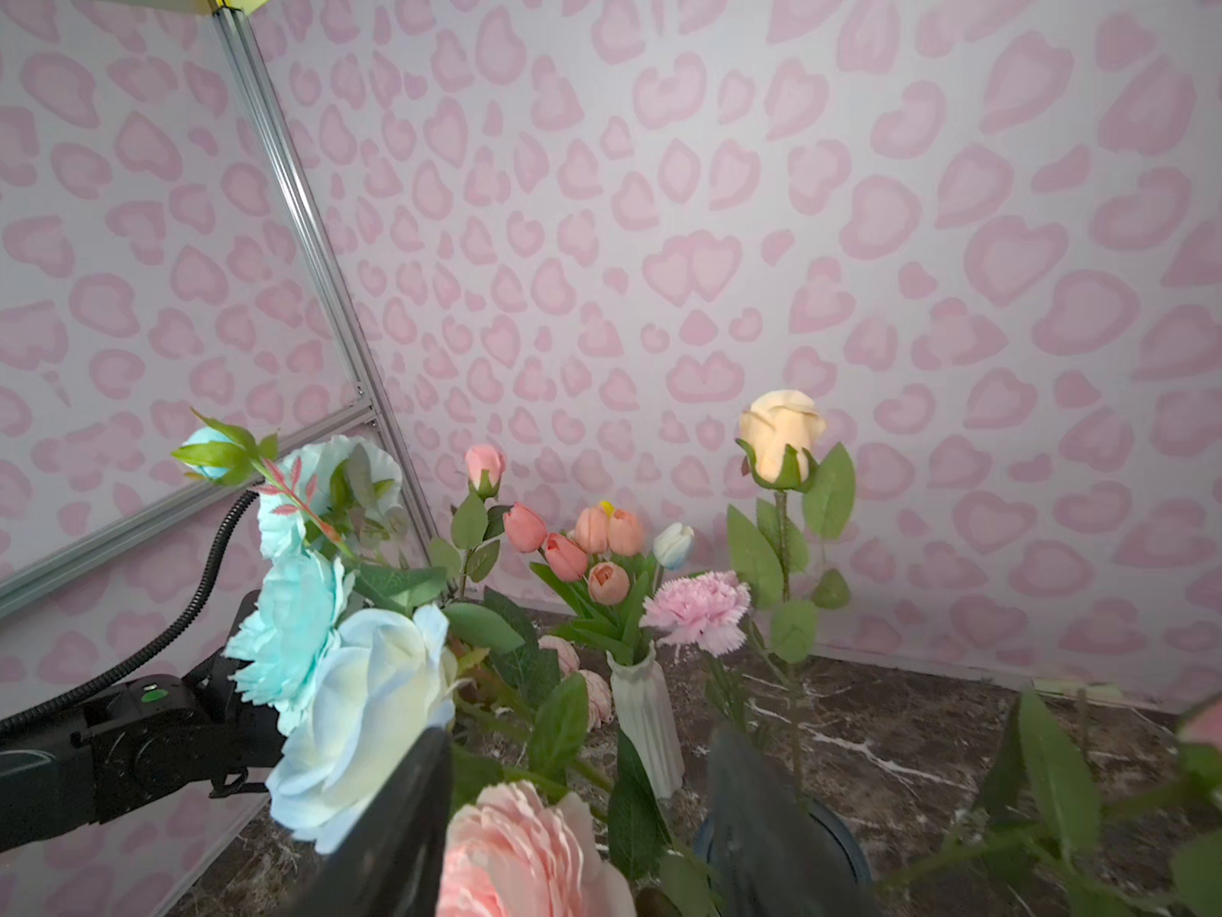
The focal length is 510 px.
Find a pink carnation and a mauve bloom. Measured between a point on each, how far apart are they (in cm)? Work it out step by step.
Pink carnation: at (699, 606), depth ≈ 31.9 cm
Mauve bloom: at (608, 584), depth ≈ 42.4 cm
Offset across the image ≈ 5.1 cm
Depth offset = 42.4 - 31.9 = 10.5 cm
Distance = √(offset across the image² + depth offset²) = √(5.1² + 10.5²) = 11.7 cm
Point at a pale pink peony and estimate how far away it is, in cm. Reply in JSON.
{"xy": [522, 861], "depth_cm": 16.6}
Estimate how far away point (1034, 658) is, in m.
0.61
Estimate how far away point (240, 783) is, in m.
0.38
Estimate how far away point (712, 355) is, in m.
0.65
